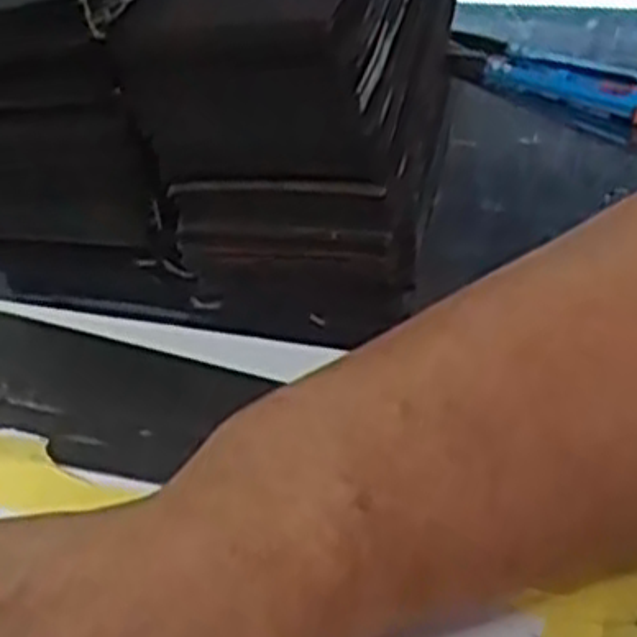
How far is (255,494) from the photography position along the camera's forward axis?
0.246 metres

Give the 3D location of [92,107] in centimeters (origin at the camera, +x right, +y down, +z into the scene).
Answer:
(-7.1, -6.6, 33.8)

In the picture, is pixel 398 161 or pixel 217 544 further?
pixel 398 161

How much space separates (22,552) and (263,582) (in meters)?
0.056

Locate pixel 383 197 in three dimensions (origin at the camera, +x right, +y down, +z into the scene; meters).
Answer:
(0.020, -0.037, 0.331)

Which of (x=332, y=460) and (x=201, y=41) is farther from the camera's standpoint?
(x=201, y=41)

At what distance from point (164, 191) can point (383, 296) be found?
0.079 meters

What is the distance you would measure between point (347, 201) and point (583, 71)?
0.134 m

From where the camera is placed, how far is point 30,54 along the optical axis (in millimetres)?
323

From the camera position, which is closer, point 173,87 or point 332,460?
point 332,460

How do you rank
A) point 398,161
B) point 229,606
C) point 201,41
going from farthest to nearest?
point 398,161
point 201,41
point 229,606

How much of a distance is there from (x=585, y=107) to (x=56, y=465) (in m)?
0.231

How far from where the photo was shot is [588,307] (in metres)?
0.260

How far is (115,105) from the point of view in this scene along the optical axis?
334 mm

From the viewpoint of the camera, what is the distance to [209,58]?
1.024 ft

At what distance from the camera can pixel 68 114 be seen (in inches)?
13.49

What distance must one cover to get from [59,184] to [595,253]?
0.185 metres

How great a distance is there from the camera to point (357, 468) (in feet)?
0.800

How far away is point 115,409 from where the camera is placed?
0.328 metres

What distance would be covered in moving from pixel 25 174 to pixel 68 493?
0.385 feet

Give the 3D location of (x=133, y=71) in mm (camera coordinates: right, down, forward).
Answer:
(-55, -74, 322)

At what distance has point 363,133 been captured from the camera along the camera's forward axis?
31.9 cm

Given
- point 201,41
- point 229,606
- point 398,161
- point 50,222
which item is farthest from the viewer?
point 50,222
